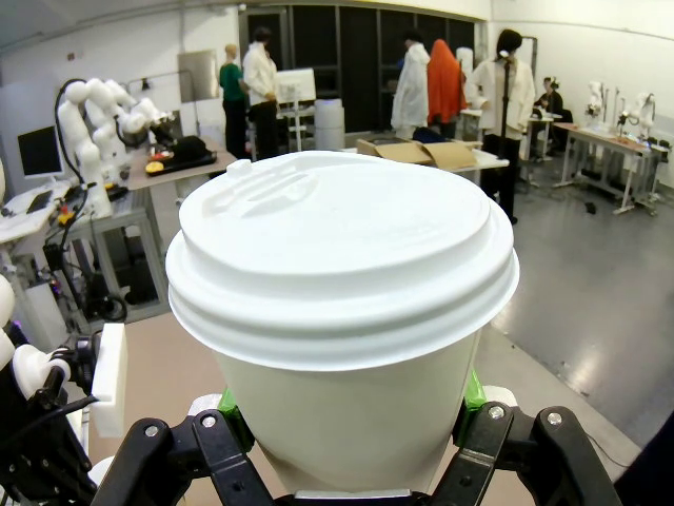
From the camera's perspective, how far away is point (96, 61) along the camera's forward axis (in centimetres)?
442.1

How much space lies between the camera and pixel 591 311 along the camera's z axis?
85.20 inches

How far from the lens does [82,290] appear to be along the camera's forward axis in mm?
2015

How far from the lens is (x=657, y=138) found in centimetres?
337.8

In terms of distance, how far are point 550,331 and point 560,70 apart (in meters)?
5.224

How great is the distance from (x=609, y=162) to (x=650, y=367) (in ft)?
11.698

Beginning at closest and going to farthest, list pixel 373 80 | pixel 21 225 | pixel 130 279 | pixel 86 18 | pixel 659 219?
pixel 21 225, pixel 130 279, pixel 659 219, pixel 86 18, pixel 373 80

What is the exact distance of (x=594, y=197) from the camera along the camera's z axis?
157.25 inches

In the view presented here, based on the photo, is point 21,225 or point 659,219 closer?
point 21,225

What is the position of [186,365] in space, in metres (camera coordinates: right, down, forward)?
(-0.279, 0.193, 0.663)

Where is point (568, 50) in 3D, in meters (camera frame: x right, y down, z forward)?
(3.759, -3.437, 4.763)

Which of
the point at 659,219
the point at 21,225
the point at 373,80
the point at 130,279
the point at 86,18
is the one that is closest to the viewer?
the point at 21,225

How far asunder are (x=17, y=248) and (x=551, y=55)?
7.264 m

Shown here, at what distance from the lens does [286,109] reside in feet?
16.158

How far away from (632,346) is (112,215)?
3108mm

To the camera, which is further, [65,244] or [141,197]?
[141,197]

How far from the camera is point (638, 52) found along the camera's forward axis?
367.1 centimetres

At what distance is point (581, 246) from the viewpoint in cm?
295.6

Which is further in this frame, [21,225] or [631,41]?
[631,41]

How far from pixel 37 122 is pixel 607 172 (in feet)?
26.849

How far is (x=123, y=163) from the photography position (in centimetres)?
257.6

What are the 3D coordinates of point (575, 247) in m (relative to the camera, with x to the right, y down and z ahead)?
(2.105, -0.128, 2.940)

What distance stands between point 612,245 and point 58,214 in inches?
171.94
